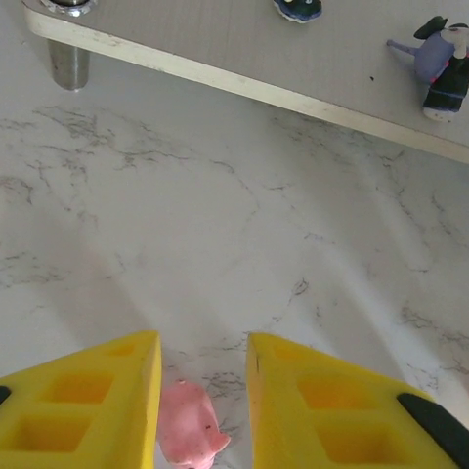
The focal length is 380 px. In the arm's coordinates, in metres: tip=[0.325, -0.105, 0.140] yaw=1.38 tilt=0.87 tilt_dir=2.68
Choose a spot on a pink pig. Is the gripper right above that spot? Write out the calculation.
Pink pig: at (191, 440)
Going straight down, the gripper lands at: (134, 353)
Offset right in the picture ≈ 0.027 m
Offset up in the picture ≈ -0.040 m
Picture right, in the arm's axes = (cos(yaw), sin(yaw)) = (cos(1.38), sin(1.38)) = (0.190, 0.982)
Picture up, in the arm's axes = (-sin(yaw), cos(yaw)) = (-0.982, 0.190)
Move = offset right × picture right + offset up × picture up = 0.027 × (0.190, 0.982) + (-0.040) × (-0.982, 0.190) = (0.044, 0.019) m
Target = tip + move = (0.325, -0.105) + (0.044, 0.019) = (0.369, -0.086) m
Distance to move = √(0.044² + 0.019²) = 0.048 m
Lined up (within 0.02 m)? 0.048 ≥ 0.02, so no
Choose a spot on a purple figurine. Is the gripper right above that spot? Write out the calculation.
Purple figurine: at (451, 54)
Going straight down, the gripper lands at: (134, 353)
Offset right in the picture ≈ 0.154 m
Offset up in the picture ≈ 0.165 m
Picture right, in the arm's axes = (cos(yaw), sin(yaw)) = (cos(1.38), sin(1.38)) = (0.190, 0.982)
Picture up, in the arm's axes = (-sin(yaw), cos(yaw)) = (-0.982, 0.190)
Move = offset right × picture right + offset up × picture up = 0.154 × (0.190, 0.982) + 0.165 × (-0.982, 0.190) = (-0.133, 0.183) m
Target = tip + move = (0.325, -0.105) + (-0.133, 0.183) = (0.192, 0.078) m
Distance to move = √((-0.133)² + 0.183²) = 0.226 m
Lined up (within 0.02 m)? 0.226 ≥ 0.02, so no
